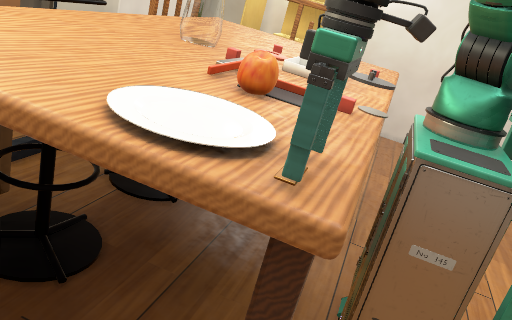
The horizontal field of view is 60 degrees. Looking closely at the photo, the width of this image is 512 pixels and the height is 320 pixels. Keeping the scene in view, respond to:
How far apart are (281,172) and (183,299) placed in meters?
1.00

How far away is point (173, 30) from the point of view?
5.181 ft

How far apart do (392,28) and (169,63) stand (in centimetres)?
327.8

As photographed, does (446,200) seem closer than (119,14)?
Yes

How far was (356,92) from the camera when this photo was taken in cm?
134.6

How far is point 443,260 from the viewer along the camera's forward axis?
0.86 metres

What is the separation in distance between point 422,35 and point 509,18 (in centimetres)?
45.9

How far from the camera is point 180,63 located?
42.30 inches

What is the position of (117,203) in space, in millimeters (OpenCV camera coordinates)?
(-588, 185, 1867)

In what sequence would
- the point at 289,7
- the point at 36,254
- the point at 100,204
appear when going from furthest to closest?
the point at 289,7 > the point at 100,204 > the point at 36,254

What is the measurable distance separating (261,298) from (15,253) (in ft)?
3.61

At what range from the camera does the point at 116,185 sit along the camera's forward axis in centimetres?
197.8

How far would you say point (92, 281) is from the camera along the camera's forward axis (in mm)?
1400

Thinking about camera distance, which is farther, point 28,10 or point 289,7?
point 289,7

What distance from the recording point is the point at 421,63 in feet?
12.65

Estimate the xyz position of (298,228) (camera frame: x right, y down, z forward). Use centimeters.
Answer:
(4.8, 7.7, 49.7)

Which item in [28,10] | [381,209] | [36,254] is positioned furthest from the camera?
[36,254]

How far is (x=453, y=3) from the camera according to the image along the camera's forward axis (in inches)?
143.87

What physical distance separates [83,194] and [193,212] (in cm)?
47.1

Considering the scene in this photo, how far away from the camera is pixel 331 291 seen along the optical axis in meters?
1.68

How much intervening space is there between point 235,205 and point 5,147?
1261 millimetres

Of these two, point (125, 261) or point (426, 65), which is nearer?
point (125, 261)

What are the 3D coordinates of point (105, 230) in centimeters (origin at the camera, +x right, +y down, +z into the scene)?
(-57.1, 26.7, 166.8)
